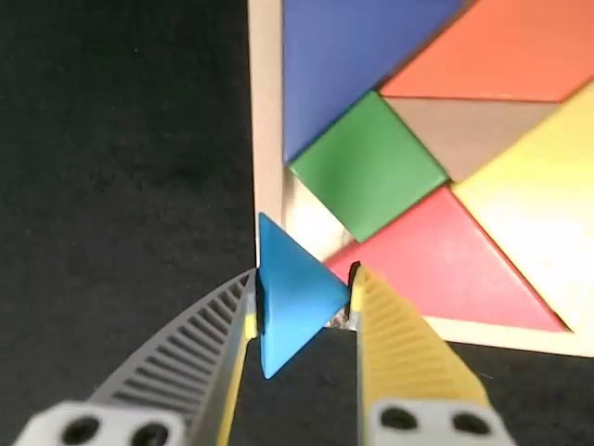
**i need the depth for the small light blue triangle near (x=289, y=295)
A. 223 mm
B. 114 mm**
B. 114 mm

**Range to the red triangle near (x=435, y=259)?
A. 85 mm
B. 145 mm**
B. 145 mm

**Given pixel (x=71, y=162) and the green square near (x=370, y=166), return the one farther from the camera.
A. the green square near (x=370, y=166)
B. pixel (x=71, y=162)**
B. pixel (x=71, y=162)

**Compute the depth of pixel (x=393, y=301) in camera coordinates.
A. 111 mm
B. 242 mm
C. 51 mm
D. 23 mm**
A. 111 mm

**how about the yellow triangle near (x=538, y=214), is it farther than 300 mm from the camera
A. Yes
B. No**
B. No

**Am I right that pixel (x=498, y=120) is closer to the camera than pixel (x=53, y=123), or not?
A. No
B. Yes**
B. Yes

